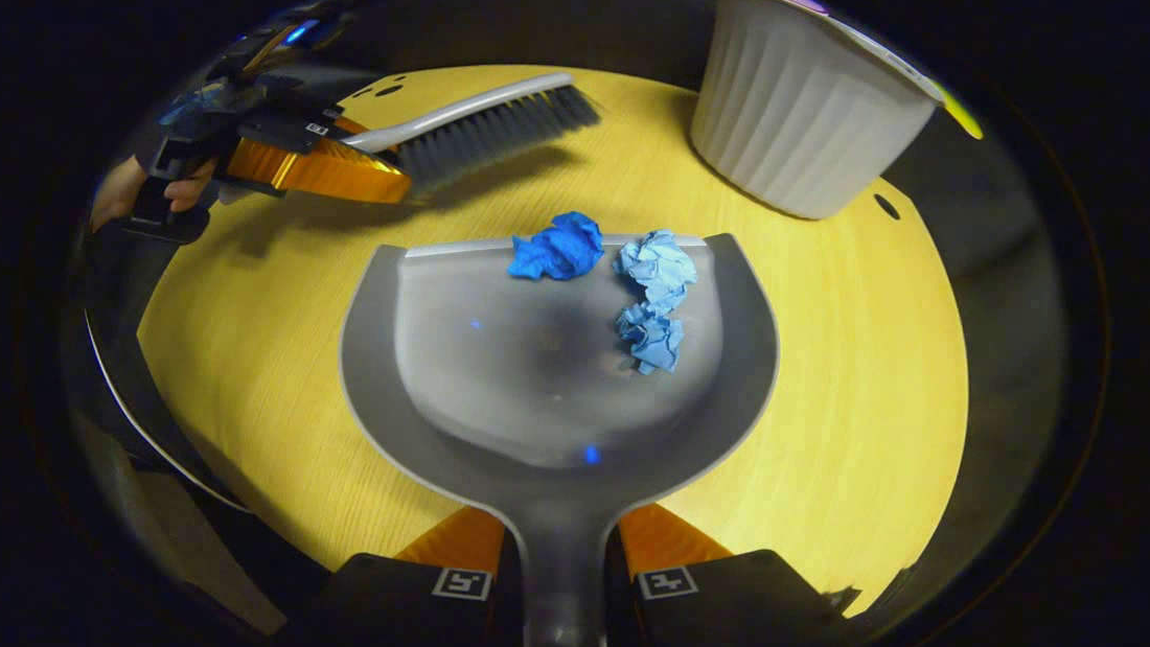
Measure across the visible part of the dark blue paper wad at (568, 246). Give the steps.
True size ≈ 4.8 cm
Endpoints: (513, 246), (601, 246)
Apparent size = 601 − 513 = 88 px
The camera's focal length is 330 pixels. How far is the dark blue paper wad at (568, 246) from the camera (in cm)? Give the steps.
Distance from the camera = focal length × true size / apparent size = 330 × 4.8 / 88 = 18.0 cm
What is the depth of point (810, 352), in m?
0.197
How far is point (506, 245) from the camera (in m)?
0.181
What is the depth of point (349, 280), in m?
0.226
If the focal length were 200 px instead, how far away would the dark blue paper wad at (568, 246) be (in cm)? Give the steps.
Distance from the camera = focal length × true size / apparent size = 200 × 4.8 / 88 = 10.9 cm
